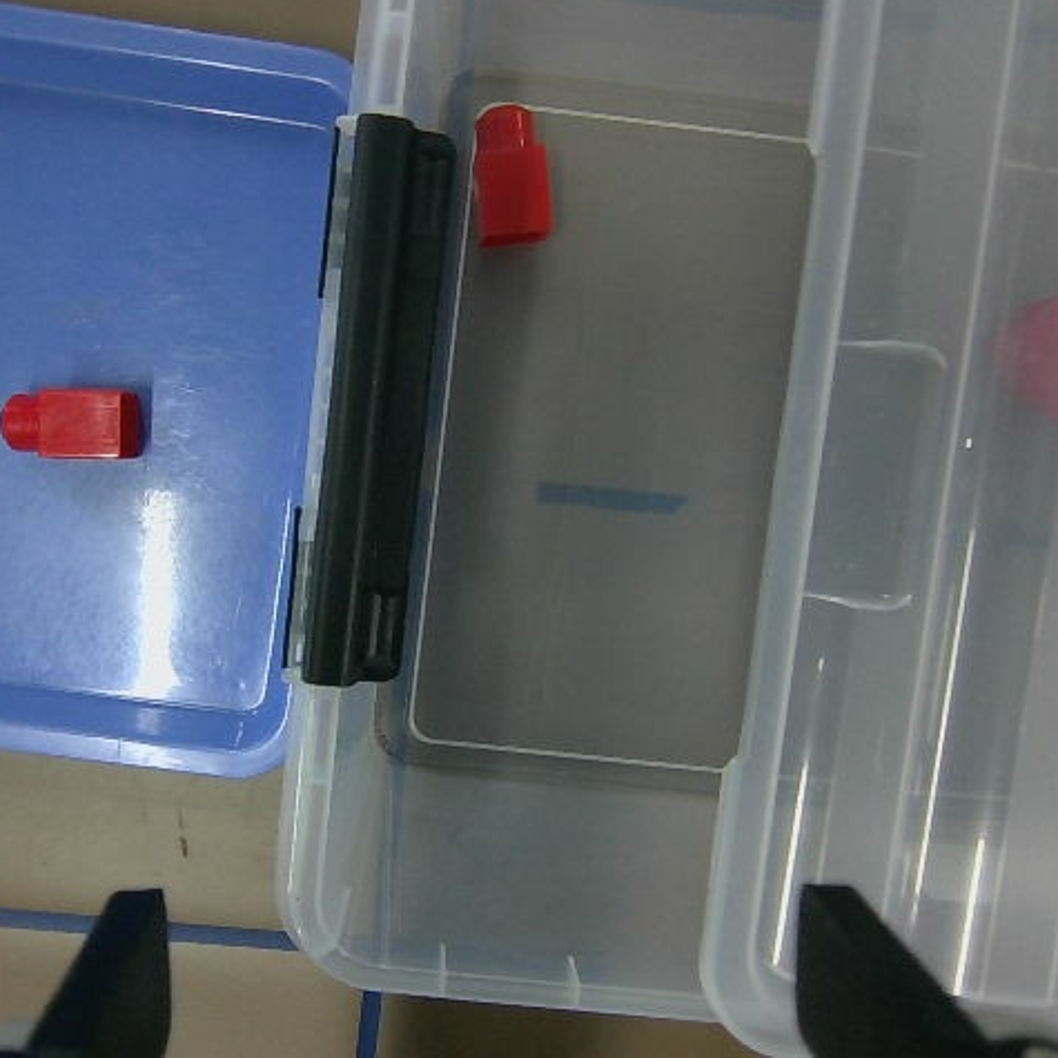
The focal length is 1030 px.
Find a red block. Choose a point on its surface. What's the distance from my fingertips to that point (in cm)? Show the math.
Where the fingertips would meet: at (488, 897), depth ≈ 16.0 cm
Red block: at (79, 424), depth ≈ 46.3 cm
Forward = object depth − fingertip depth = 46.3 − 16.0 = 30.3 cm
Right of the fingertips ≈ -16.2 cm
Down from the fingertips ≈ -10.3 cm
Straight-line distance = √(forward² + right² + down²) = √(30.3² + (-16.2)² + (-10.3)²) = 35.9 cm
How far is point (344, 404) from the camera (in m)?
0.324
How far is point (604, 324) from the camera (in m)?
0.489
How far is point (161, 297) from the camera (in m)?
0.487
